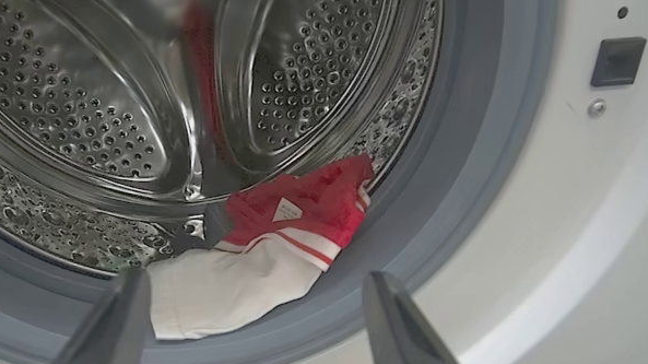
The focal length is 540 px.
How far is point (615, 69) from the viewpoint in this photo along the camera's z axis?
0.803 ft

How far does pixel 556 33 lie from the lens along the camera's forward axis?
0.756 ft

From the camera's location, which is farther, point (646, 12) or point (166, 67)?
point (166, 67)

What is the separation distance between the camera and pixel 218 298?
27.4cm

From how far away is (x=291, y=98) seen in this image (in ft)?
1.94

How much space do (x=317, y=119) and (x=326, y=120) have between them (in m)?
0.01

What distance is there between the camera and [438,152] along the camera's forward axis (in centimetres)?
25.7

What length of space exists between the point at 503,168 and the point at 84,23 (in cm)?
42.0

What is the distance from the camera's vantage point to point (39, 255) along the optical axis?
289mm

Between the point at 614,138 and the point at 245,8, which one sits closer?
the point at 614,138

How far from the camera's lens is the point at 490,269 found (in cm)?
29.0

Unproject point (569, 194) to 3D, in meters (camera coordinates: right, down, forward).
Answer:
(0.120, 0.007, 0.275)

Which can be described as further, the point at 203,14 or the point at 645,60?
the point at 203,14

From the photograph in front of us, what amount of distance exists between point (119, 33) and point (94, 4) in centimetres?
3.3

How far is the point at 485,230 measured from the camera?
0.903ft

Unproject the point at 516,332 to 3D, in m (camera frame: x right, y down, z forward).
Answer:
(0.105, 0.083, 0.298)

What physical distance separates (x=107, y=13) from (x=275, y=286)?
14.29 inches
